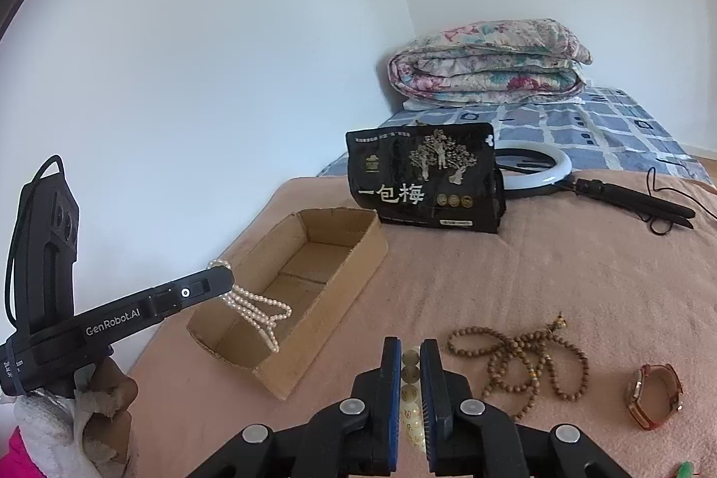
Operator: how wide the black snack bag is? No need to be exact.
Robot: Approx. 15cm.
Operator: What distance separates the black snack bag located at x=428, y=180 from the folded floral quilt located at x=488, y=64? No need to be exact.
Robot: Approx. 81cm.
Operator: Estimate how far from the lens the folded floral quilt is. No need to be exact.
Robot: Approx. 91cm.
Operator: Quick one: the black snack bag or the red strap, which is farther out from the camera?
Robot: The black snack bag.
